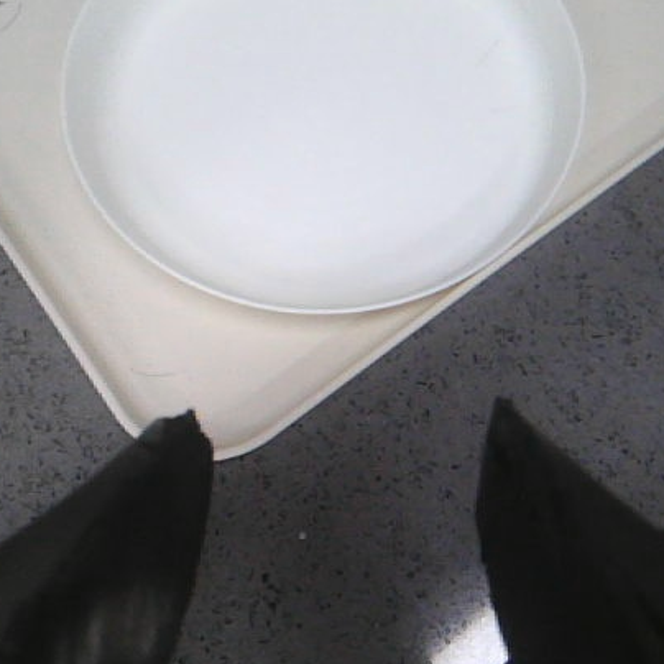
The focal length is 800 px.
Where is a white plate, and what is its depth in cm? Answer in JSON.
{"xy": [319, 122], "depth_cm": 30.5}
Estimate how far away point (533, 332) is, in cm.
27.7
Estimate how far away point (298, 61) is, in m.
0.316
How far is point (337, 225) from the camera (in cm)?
28.9
